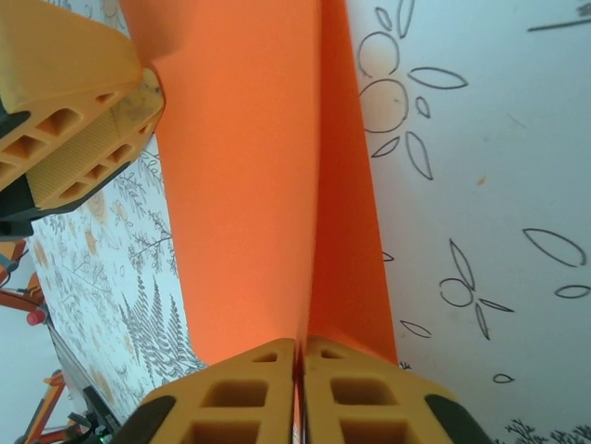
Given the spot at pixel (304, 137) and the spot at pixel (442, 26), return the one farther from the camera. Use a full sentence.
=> Of the two, the spot at pixel (304, 137) and the spot at pixel (442, 26), the farther is the spot at pixel (304, 137).
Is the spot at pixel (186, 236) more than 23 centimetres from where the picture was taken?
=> No.
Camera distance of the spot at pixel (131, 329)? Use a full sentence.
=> The camera sees the spot at pixel (131, 329) at a depth of 25.6 centimetres.
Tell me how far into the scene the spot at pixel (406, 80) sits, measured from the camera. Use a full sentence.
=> The distance from the camera to the spot at pixel (406, 80) comes out to 7.1 centimetres.
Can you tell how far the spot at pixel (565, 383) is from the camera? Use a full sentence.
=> In camera coordinates, the spot at pixel (565, 383) has a depth of 6.6 centimetres.
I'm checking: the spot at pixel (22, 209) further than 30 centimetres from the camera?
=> No.
